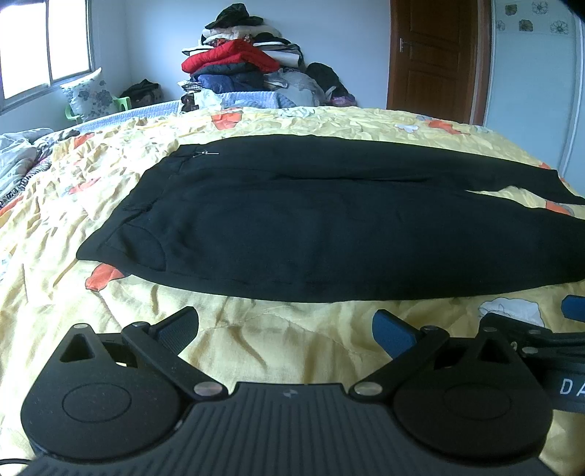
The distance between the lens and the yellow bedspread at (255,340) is 16.9 cm.
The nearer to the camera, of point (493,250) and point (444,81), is point (493,250).
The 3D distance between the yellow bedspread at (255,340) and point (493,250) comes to 24.3 cm.
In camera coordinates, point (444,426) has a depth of 4.2 cm.
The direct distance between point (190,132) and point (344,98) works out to 195.6 cm.
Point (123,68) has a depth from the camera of 204.3 cm.
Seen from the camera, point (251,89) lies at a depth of 169.2 cm.
